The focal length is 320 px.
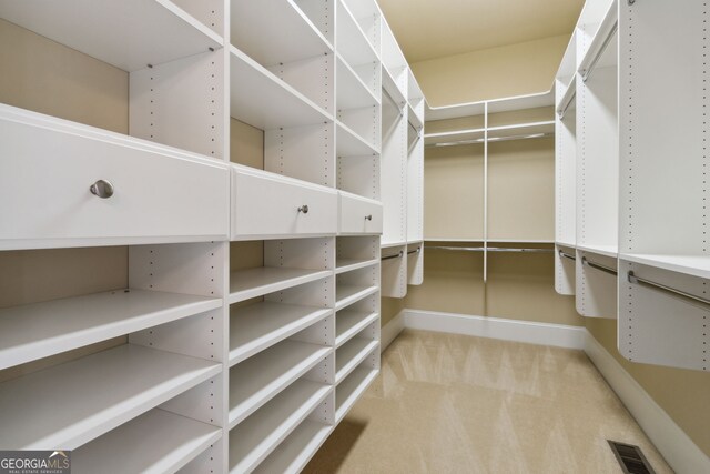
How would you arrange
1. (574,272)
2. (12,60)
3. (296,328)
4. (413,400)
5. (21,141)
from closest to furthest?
1. (21,141)
2. (12,60)
3. (296,328)
4. (413,400)
5. (574,272)

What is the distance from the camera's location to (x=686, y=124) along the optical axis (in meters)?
1.14

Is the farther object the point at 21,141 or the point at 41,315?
the point at 41,315

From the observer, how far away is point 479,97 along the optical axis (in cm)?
322

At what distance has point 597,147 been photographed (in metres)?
1.92

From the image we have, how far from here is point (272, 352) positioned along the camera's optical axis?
4.18ft

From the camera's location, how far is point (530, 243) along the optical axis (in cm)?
307

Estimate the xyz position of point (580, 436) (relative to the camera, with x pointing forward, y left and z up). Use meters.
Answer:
(1.69, -1.18, -1.05)

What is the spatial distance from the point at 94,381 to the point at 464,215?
3144 mm

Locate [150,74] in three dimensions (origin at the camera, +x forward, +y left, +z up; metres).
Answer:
(0.89, 0.56, 0.45)

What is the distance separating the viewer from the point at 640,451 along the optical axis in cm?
158

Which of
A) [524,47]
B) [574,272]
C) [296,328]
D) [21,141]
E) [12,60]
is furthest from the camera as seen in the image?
[524,47]

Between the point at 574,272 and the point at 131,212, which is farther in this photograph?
the point at 574,272

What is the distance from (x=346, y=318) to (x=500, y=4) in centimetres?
264

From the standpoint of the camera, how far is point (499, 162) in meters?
3.16

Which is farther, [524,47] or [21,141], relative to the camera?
[524,47]

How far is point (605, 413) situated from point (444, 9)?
3.02 m

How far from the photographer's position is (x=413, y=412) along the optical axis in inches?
74.7

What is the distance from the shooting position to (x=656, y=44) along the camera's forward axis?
1.16 metres

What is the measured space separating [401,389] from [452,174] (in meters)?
2.15

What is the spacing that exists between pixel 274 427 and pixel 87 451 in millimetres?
492

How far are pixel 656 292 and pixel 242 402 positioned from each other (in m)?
1.41

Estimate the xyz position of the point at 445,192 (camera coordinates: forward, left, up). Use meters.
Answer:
(3.37, -0.94, 0.46)
